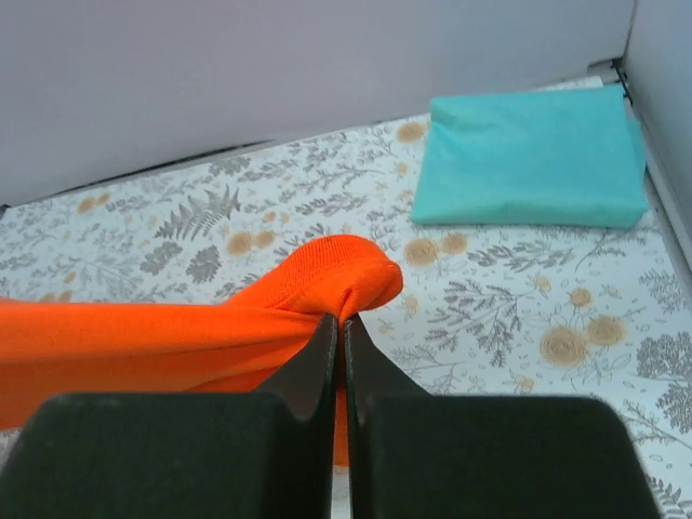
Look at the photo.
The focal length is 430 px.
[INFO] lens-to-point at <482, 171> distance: 49.5cm
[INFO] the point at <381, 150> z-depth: 60.6cm
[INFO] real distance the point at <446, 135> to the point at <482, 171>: 8.0cm
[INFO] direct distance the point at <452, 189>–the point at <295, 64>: 29.2cm
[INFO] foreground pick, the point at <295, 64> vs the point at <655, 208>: the point at <655, 208>
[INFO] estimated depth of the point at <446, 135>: 54.3cm
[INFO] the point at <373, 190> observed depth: 57.4cm
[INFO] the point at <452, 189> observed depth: 49.9cm
